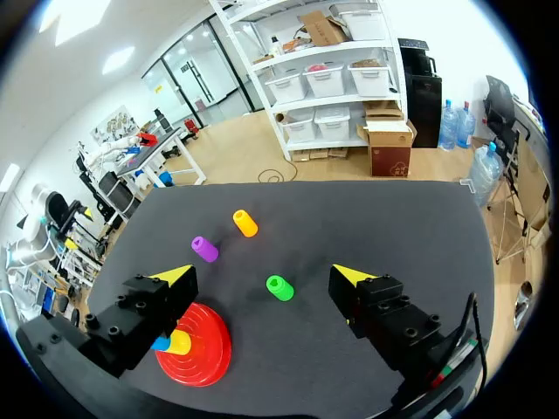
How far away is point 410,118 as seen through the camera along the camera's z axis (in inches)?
43.44

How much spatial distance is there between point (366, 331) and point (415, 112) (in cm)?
174.0

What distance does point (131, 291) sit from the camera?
0.064 metres

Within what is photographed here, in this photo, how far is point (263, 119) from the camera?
9.342 ft

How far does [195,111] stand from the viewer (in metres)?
3.681

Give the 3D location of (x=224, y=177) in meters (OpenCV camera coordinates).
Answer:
(-0.507, -0.296, 2.018)

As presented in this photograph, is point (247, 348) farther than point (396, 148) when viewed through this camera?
No

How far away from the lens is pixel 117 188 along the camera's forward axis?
1597 millimetres

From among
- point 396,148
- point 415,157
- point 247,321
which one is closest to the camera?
point 247,321

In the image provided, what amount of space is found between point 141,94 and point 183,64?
4.665 feet

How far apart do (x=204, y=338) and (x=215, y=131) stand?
12.090 feet

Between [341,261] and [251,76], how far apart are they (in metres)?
1.524

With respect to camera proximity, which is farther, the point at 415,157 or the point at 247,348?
the point at 415,157

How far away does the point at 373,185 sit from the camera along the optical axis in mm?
341

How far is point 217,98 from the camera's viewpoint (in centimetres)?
340.4

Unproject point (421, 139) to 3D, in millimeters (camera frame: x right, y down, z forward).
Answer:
(1384, -591, 1178)

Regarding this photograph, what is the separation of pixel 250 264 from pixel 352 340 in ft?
0.733

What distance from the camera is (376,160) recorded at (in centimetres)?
113.7

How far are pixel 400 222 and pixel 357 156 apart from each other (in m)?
1.404

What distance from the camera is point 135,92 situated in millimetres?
2979

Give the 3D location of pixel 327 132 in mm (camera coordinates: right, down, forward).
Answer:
(511, -627, 1472)

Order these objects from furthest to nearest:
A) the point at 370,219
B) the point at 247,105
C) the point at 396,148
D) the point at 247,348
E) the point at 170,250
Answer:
the point at 247,105 > the point at 396,148 > the point at 170,250 > the point at 370,219 > the point at 247,348

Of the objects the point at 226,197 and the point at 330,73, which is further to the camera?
the point at 330,73
